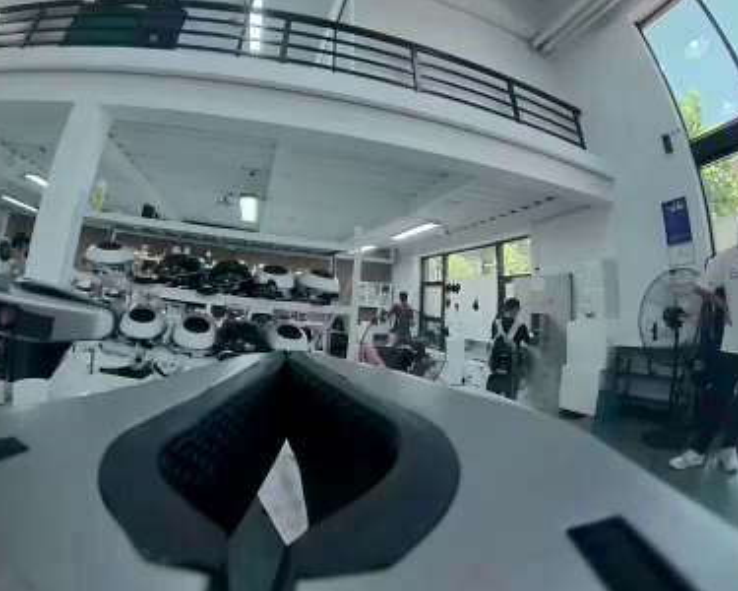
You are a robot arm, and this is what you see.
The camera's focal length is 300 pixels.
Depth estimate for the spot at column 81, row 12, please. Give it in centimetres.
Approx. 109 centimetres.
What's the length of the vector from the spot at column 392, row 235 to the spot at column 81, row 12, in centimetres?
Approx. 542 centimetres.
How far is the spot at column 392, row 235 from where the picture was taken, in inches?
Approx. 208 inches.
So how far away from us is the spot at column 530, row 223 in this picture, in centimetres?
Approx. 457 centimetres.
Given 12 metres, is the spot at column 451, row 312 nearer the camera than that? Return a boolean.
True
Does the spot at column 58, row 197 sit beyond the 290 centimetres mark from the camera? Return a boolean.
False
